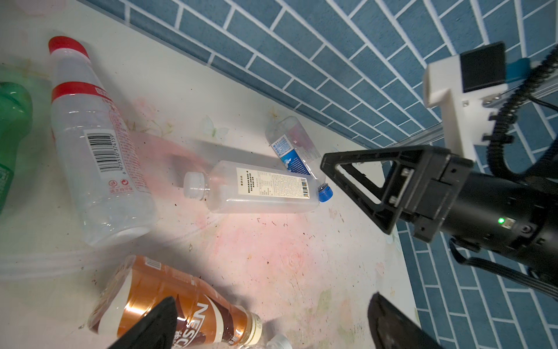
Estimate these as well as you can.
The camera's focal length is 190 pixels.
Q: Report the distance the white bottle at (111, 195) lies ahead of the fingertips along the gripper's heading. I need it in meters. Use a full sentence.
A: Ignoring sideways offset, the white bottle at (111, 195) is ahead of the fingertips along the approach axis by 0.088 meters.
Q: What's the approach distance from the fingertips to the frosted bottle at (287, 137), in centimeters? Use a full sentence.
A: The forward distance from the fingertips along the gripper's axis to the frosted bottle at (287, 137) is 28.1 centimeters.
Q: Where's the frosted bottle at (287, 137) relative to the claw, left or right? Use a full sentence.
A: In the photo, the frosted bottle at (287, 137) is found to the right of the gripper.
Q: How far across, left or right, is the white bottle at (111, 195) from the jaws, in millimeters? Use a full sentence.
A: The sideways correction needed to align the end effector with the white bottle at (111, 195) is 135 millimeters left.
